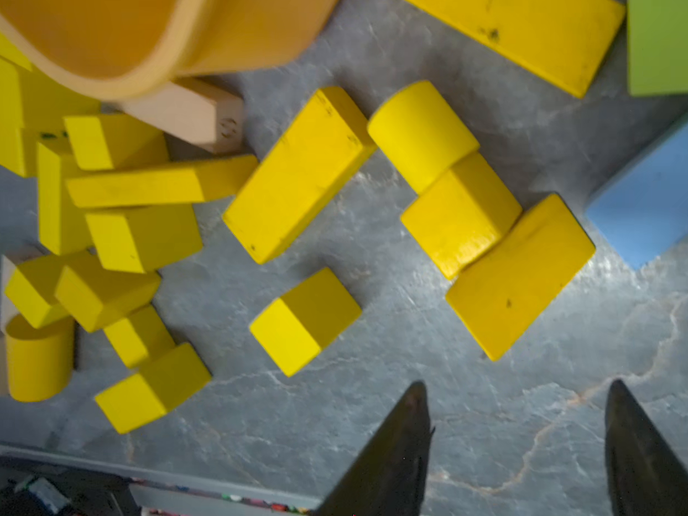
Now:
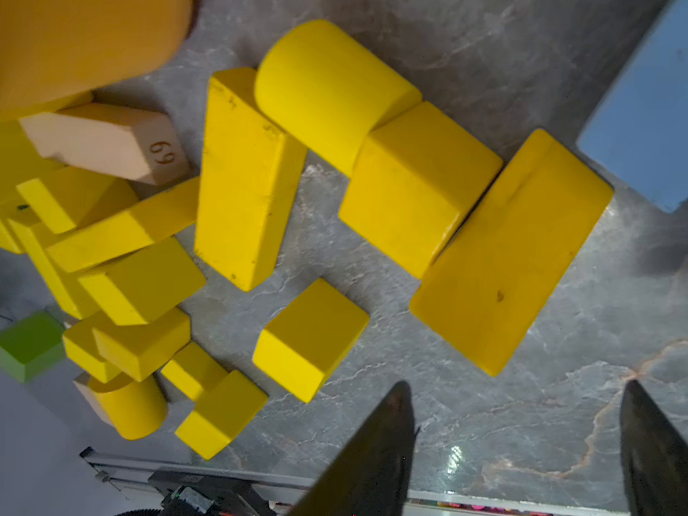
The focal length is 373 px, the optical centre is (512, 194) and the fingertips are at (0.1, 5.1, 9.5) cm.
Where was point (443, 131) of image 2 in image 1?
[489, 177]
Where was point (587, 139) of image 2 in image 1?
[591, 210]
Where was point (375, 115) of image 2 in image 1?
[455, 157]
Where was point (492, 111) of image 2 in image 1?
[524, 172]
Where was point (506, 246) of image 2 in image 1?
[519, 269]
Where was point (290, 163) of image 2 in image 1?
[352, 168]
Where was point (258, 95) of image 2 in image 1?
[373, 120]
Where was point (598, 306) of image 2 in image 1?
[563, 335]
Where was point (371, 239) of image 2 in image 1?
[420, 241]
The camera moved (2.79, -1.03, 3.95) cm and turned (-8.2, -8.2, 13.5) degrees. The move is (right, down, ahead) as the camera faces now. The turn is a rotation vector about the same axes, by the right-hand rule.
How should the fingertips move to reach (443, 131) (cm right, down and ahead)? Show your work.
In image 1: (489, 177)
Lens distortion: small
With the camera's turn undone = (489, 177) rotated by (8.2, 8.2, -13.5) degrees = (532, 123)
Shift in x = 532 - 443 = 89 px
Pixels from centre = 532 - 512 = 20 px
Depth = (focal length * move right - pixels from centre * move ahead) / shift = (373 * 2.79 - 20 * 3.95) / 89 = (1040.67 - 79) / 89 = 961.67 / 89 = 10.8 cm
Right of the camera = (x - centre x) * depth / focal length = (443 - 512) * 10.8 / 373 = -2.0 cm
Down from the camera = (y - centre y) * depth / focal length = (131 - 194) * 10.8 / 373 = -1.8 cm
From the fingertips = (right, down, depth) - fingertips = (-2.0, -1.8, 10.8) - (0.1, 5.1, 9.5) = (-2.1, -6.9, 1.3) cm
Between the fingers? no
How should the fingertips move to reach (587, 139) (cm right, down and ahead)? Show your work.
In image 1: (591, 210)
Lens distortion: small
With the camera's turn undone = (591, 210) rotated by (8.2, 8.2, -13.5) degrees = (645, 130)
Shift in x = 645 - 587 = 58 px
Pixels from centre = 645 - 512 = 133 px
Depth = (focal length * move right - pixels from centre * move ahead) / shift = (373 * 2.79 - 133 * 3.95) / 58 = (1040.67 - 525.35) / 58 = 515.32 / 58 = 8.9 cm
Right of the camera = (x - centre x) * depth / focal length = (587 - 512) * 8.9 / 373 = 1.8 cm
Down from the camera = (y - centre y) * depth / focal length = (139 - 194) * 8.9 / 373 = -1.3 cm
From the fingertips = (right, down, depth) - fingertips = (1.8, -1.3, 8.9) - (0.1, 5.1, 9.5) = (1.7, -6.4, -0.6) cm
Between the fingers? no
